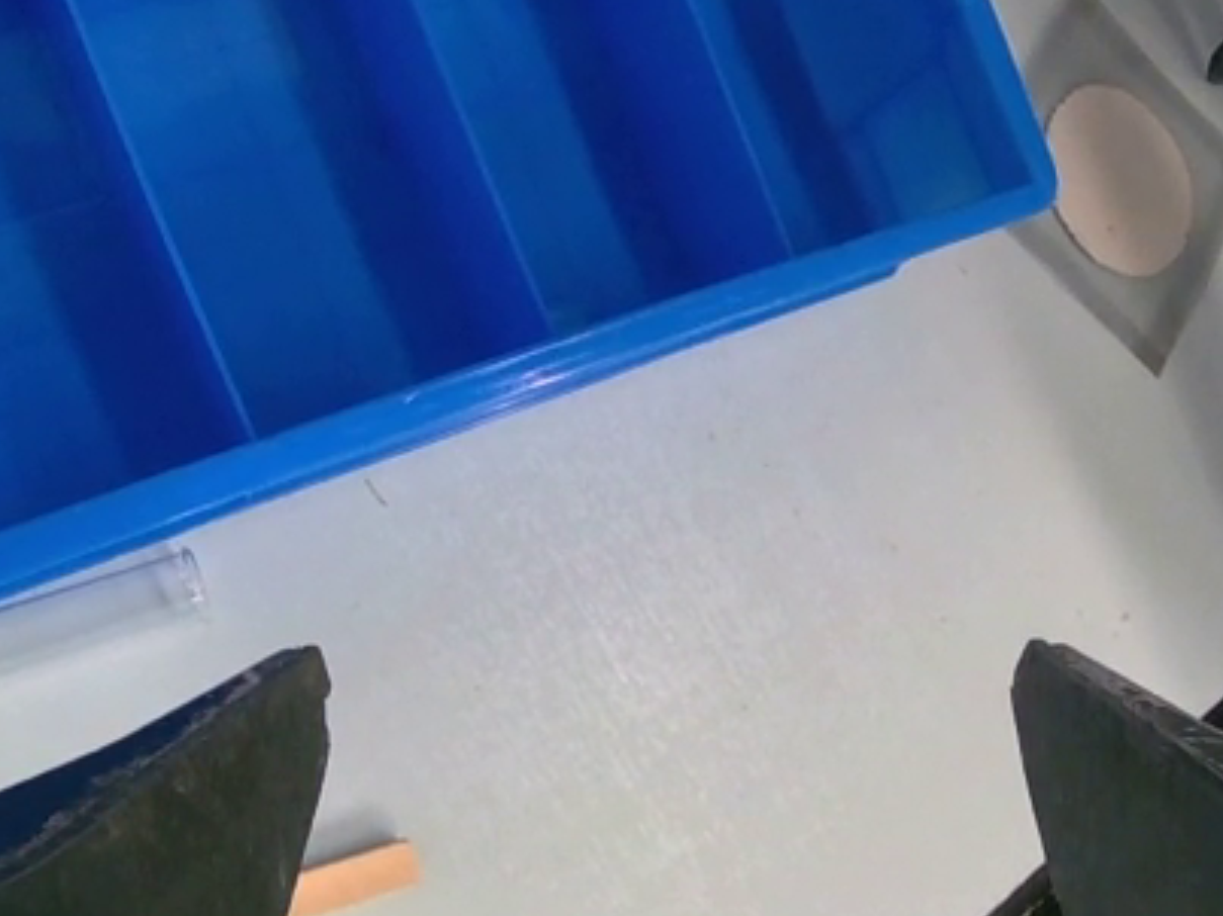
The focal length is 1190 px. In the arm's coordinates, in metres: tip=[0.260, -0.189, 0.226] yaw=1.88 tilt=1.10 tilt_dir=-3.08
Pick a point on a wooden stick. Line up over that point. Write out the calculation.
Wooden stick: at (347, 881)
Where the gripper would land: (357, 681)
Offset right in the image ≈ -0.002 m
Offset up in the image ≈ -0.055 m
Image right, in the arm's axes = (cos(yaw), sin(yaw)) = (cos(1.88), sin(1.88)) = (-0.304, 0.953)
Image up, in the arm's axes = (-sin(yaw), cos(yaw)) = (-0.953, -0.304)
Move = offset right × image right + offset up × image up = -0.002 × (-0.304, 0.953) + (-0.055) × (-0.953, -0.304) = (0.053, 0.015) m
New position = tip + move = (0.260, -0.189) + (0.053, 0.015) = (0.313, -0.174) m
Distance to move = √(0.053² + 0.015²) = 0.055 m
Already lined up (within 0.02 m)? 0.055 ≥ 0.02, so no
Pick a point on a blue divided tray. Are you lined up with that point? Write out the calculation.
Blue divided tray: at (192, 138)
Where the gripper would land: (357, 681)
Offset right in the image ≈ -0.053 m
Offset up in the image ≈ 0.155 m
Image right, in the arm's axes = (cos(yaw), sin(yaw)) = (cos(1.88), sin(1.88)) = (-0.304, 0.953)
Image up, in the arm's axes = (-sin(yaw), cos(yaw)) = (-0.953, -0.304)
Move = offset right × image right + offset up × image up = -0.053 × (-0.304, 0.953) + 0.155 × (-0.953, -0.304) = (-0.132, -0.098) m
New position = tip + move = (0.260, -0.189) + (-0.132, -0.098) = (0.128, -0.287) m
Distance to move = √((-0.132)² + (-0.098)²) = 0.164 m
Lined up (within 0.02 m)? 0.164 ≥ 0.02, so no
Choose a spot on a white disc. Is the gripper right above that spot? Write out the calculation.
White disc: at (1124, 210)
Where the gripper would land: (357, 681)
Offset right in the image ≈ 0.314 m
Offset up in the image ≈ 0.199 m
Image right, in the arm's axes = (cos(yaw), sin(yaw)) = (cos(1.88), sin(1.88)) = (-0.304, 0.953)
Image up, in the arm's axes = (-sin(yaw), cos(yaw)) = (-0.953, -0.304)
Move = offset right × image right + offset up × image up = 0.314 × (-0.304, 0.953) + 0.199 × (-0.953, -0.304) = (-0.285, 0.239) m
New position = tip + move = (0.260, -0.189) + (-0.285, 0.239) = (-0.025, 0.050) m
Distance to move = √((-0.285)² + 0.239²) = 0.372 m
Lined up (within 0.02 m)? 0.372 ≥ 0.02, so no
